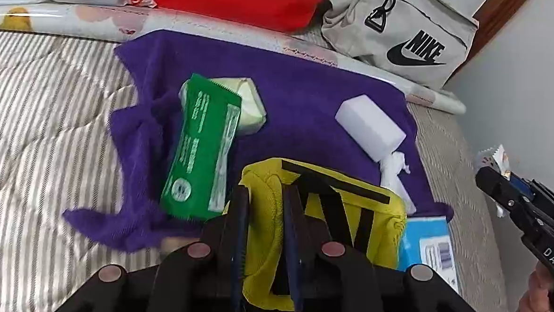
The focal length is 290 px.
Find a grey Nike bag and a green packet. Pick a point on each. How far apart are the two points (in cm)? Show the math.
Grey Nike bag: at (400, 38), depth ≈ 40.4 cm
Green packet: at (201, 151), depth ≈ 23.4 cm
Gap across the image ≈ 30.6 cm
Depth gap = 40.4 - 23.4 = 17.0 cm
Straight-line distance = √(gap across the image² + depth gap²) = √(30.6² + 17.0²) = 35.0 cm
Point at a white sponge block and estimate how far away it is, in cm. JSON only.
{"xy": [369, 125], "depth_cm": 33.3}
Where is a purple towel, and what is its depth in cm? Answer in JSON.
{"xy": [306, 103], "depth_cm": 35.0}
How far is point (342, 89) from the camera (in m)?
0.368
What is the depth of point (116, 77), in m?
0.269
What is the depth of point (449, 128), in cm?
50.9
